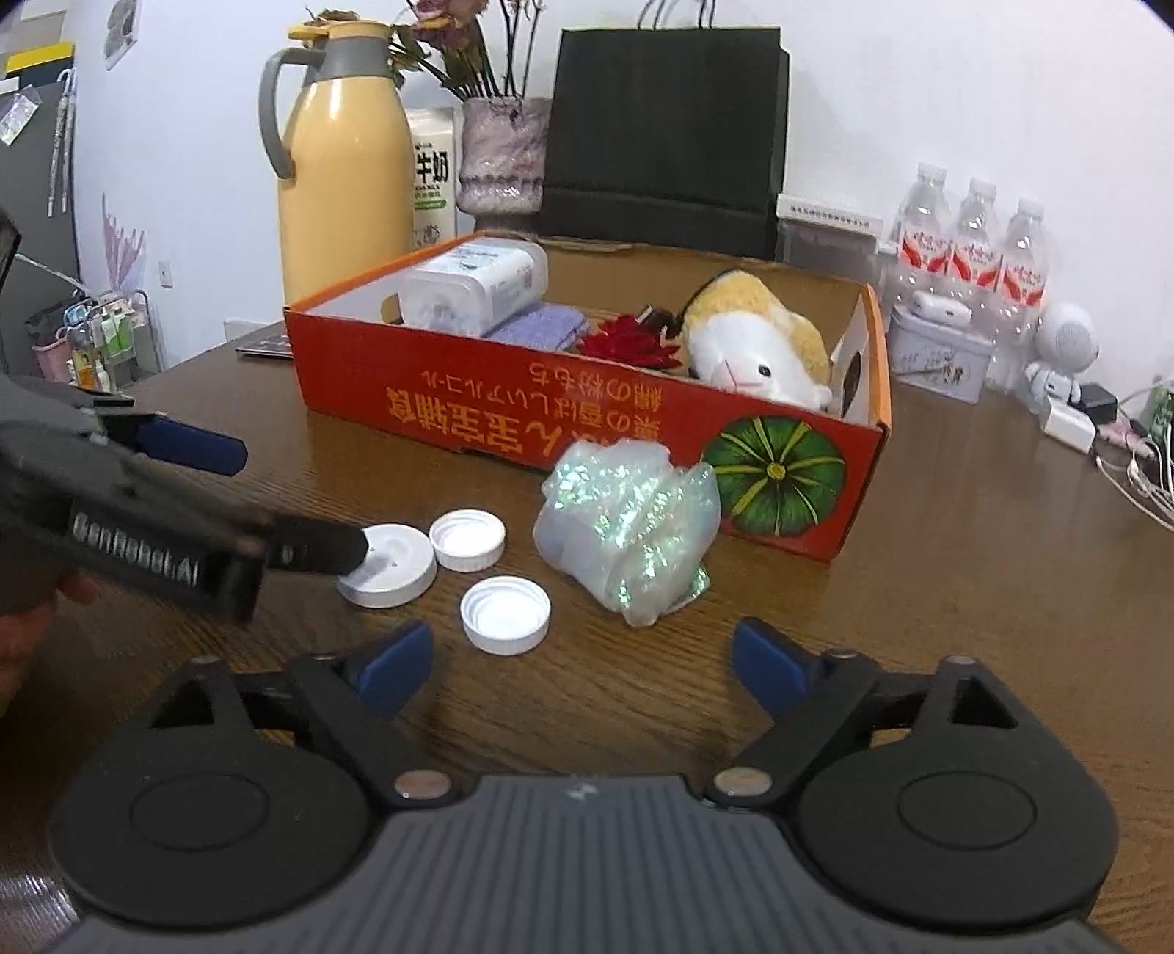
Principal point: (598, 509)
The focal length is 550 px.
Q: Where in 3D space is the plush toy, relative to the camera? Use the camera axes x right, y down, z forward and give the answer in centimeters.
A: (8.3, -7.1, 24.9)
